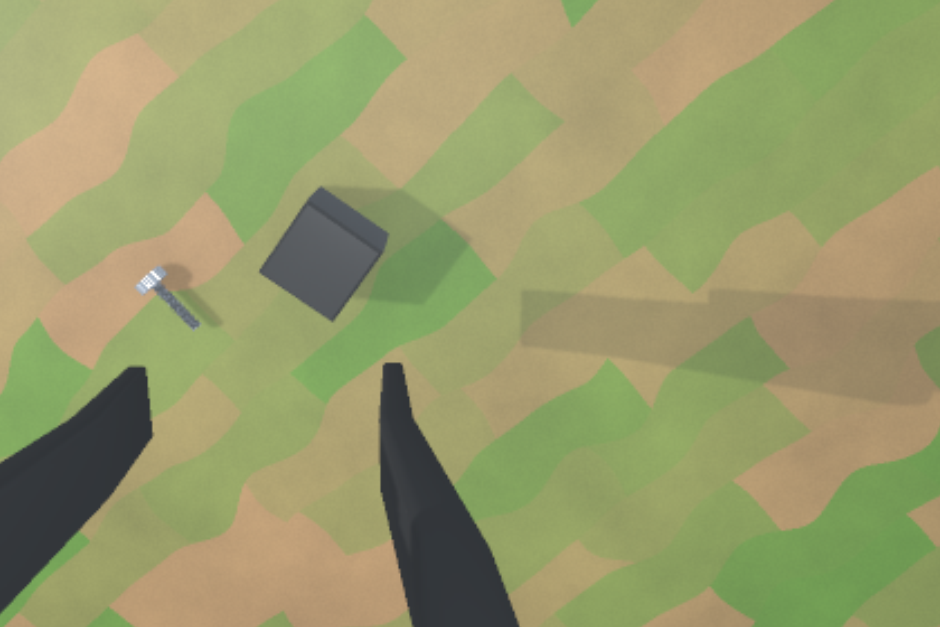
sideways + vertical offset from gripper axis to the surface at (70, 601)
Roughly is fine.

9 cm left and 11 cm down

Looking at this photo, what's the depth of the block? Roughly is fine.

21 cm

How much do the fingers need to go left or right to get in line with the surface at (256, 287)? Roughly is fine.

2 cm left

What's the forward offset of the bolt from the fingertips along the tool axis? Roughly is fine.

8 cm

